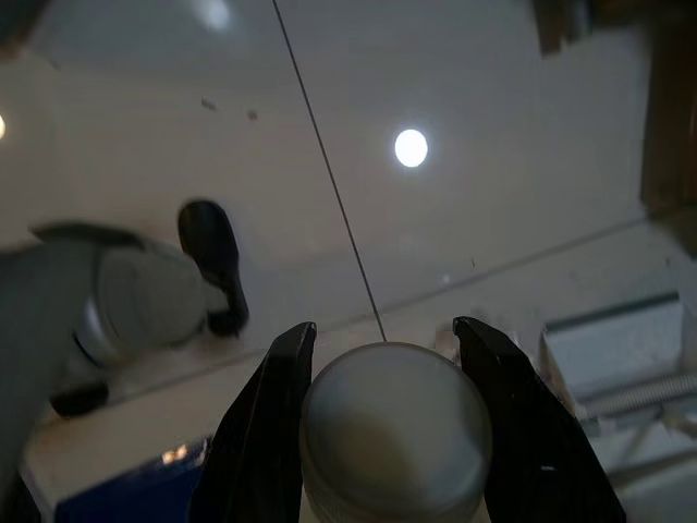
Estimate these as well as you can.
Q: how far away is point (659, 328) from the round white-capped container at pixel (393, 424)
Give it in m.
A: 0.664 m
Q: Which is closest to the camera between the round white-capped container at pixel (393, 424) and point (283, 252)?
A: the round white-capped container at pixel (393, 424)
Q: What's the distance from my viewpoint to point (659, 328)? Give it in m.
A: 0.593 m
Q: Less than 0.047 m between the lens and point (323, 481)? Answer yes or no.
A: no
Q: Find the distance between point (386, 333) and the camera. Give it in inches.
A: 24.0 in
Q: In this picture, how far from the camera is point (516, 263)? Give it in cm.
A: 60.1 cm
